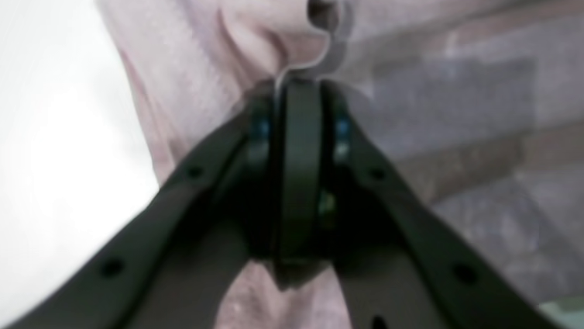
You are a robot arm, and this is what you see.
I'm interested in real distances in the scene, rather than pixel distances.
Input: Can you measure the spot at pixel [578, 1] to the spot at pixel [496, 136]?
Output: about 5.5 centimeters
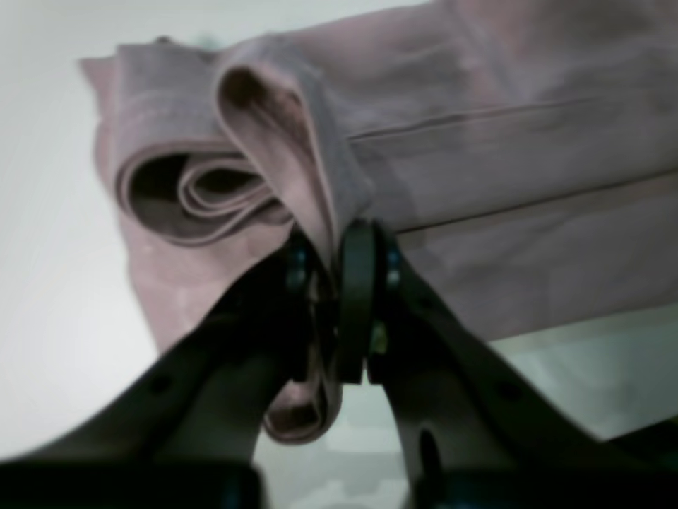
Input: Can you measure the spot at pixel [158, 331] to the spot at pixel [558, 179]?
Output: about 22.4 centimeters
